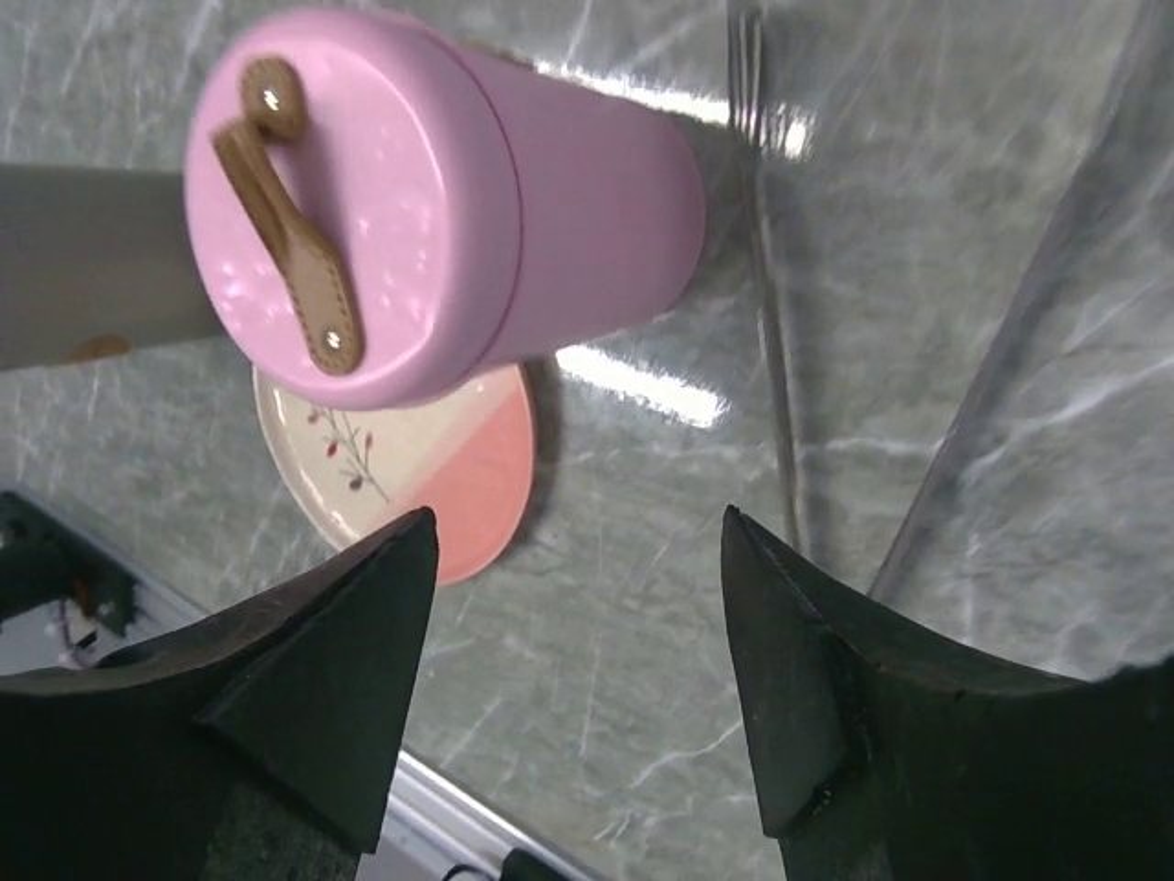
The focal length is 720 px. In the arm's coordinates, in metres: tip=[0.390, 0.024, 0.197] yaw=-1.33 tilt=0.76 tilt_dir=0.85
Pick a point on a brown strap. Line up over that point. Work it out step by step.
Brown strap: pixel (312, 267)
Going straight down, the gripper lands at: (798, 375)
Offset right in the image ≈ -0.089 m
Offset up in the image ≈ 0.050 m
Image right, in the arm's axes = (cos(yaw), sin(yaw)) = (cos(-1.33), sin(-1.33)) = (0.238, -0.971)
Image up, in the arm's axes = (-sin(yaw), cos(yaw)) = (0.971, 0.238)
Move = offset right * image right + offset up * image up = -0.089 * (0.238, -0.971) + 0.050 * (0.971, 0.238) = (0.027, 0.098) m
New position = tip + move = (0.390, 0.024) + (0.027, 0.098) = (0.417, 0.122) m
Distance to move = sqrt(0.027^2 + 0.098^2) = 0.102 m
Lined up already (within 0.02 m)? 0.102 >= 0.02, so no
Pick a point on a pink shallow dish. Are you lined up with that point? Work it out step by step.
Pink shallow dish: pixel (454, 457)
Going straight down, the gripper lands at: (798, 375)
Offset right in the image ≈ -0.182 m
Offset up in the image ≈ -0.061 m
Image right, in the arm's axes = (cos(yaw), sin(yaw)) = (cos(-1.33), sin(-1.33)) = (0.238, -0.971)
Image up, in the arm's axes = (-sin(yaw), cos(yaw)) = (0.971, 0.238)
Move = offset right * image right + offset up * image up = -0.182 * (0.238, -0.971) + (-0.061) * (0.971, 0.238) = (-0.103, 0.162) m
New position = tip + move = (0.390, 0.024) + (-0.103, 0.162) = (0.287, 0.186) m
Distance to move = sqrt((-0.103)^2 + 0.162^2) = 0.192 m
Lined up (within 0.02 m)? 0.192 >= 0.02, so no
